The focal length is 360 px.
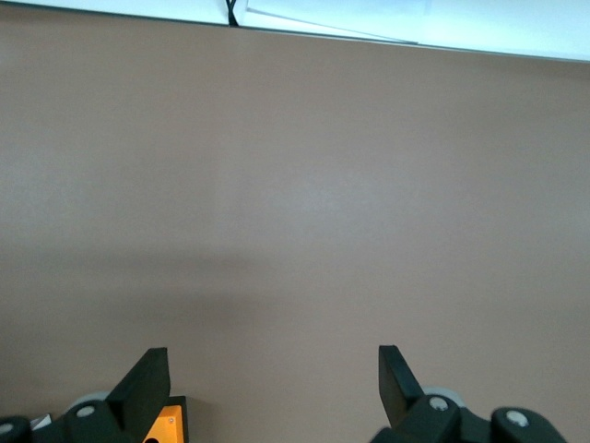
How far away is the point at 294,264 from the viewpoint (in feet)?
1.917

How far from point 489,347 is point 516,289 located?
109 millimetres

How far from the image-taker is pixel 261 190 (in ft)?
1.906

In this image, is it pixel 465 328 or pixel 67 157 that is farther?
pixel 465 328

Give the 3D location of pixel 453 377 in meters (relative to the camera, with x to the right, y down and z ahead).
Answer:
(0.264, 0.262, 0.599)

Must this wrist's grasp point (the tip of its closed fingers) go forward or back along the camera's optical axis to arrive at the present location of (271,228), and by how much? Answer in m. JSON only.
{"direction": "forward", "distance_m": 0.418}

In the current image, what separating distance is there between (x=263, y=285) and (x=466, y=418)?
0.493 meters

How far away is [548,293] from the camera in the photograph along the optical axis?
0.609m

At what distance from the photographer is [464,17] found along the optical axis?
1.956ft

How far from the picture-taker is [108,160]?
56.7 centimetres

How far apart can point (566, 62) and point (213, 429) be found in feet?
2.822

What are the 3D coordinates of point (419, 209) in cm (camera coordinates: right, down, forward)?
(20.5, -2.2, 59.6)

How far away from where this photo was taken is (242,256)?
22.81 inches

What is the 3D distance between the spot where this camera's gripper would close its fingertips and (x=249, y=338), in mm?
440

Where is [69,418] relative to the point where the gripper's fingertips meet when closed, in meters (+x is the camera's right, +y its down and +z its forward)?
(-0.054, -0.004, -0.063)

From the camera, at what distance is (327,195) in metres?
0.587

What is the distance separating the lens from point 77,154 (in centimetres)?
56.4

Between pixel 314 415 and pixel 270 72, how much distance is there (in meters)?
0.569

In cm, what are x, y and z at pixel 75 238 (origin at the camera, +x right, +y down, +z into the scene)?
(-35.4, 2.5, 56.4)

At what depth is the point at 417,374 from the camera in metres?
0.596

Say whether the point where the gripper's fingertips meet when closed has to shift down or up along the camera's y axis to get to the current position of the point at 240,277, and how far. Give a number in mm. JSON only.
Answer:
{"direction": "down", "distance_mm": 28}

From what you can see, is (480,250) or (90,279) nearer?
(90,279)

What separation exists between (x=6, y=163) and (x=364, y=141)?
572 mm

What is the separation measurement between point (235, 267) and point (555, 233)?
549 millimetres
